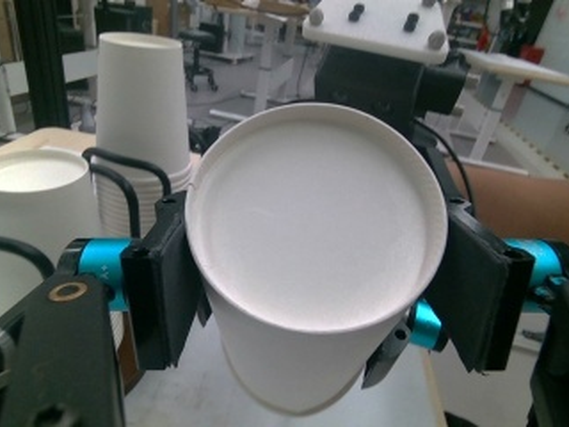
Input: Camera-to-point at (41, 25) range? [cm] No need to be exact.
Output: 111cm
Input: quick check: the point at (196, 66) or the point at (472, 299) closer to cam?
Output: the point at (472, 299)
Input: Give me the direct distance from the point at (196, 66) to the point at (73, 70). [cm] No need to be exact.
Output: 137cm
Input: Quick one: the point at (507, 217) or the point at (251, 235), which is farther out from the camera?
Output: the point at (507, 217)
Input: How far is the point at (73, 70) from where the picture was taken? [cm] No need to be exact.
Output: 222cm
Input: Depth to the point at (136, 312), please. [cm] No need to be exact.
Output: 8cm
